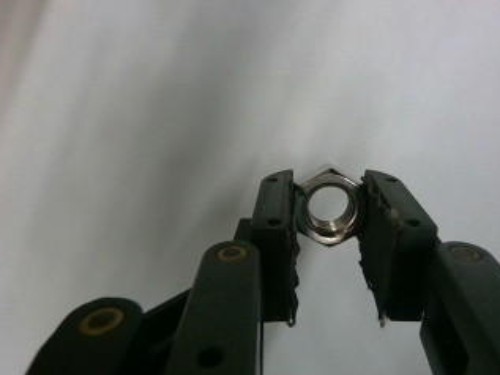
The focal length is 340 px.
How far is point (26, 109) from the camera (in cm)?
14.2
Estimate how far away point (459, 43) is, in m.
0.14
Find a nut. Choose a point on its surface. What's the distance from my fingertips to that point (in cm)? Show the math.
Where the fingertips would meet: pixel (325, 212), depth: about 11.4 cm
Nut: pixel (330, 232), depth: about 10.9 cm
Ahead = object depth - fingertip depth = 10.9 - 11.4 = -0.5 cm
Right of the fingertips: about 0.1 cm
Down from the fingertips: about 0.6 cm
Straight-line distance = sqrt(ahead^2 + right^2 + down^2) = sqrt((-0.5)^2 + 0.1^2 + 0.6^2) = 0.8 cm
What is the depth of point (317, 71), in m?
0.14
